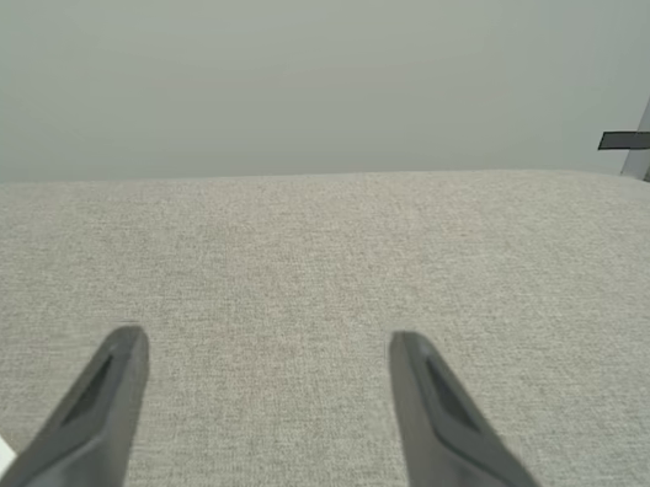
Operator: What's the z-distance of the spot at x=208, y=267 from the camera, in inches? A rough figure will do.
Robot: roughly 11 inches
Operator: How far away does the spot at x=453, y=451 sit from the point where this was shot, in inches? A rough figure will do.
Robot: roughly 3 inches
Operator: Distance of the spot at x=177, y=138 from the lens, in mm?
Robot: roughly 611 millimeters
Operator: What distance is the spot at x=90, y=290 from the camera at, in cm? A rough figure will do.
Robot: roughly 26 centimeters
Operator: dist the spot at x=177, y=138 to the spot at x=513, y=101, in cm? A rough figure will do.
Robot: roughly 34 centimeters
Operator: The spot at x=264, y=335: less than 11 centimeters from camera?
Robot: no
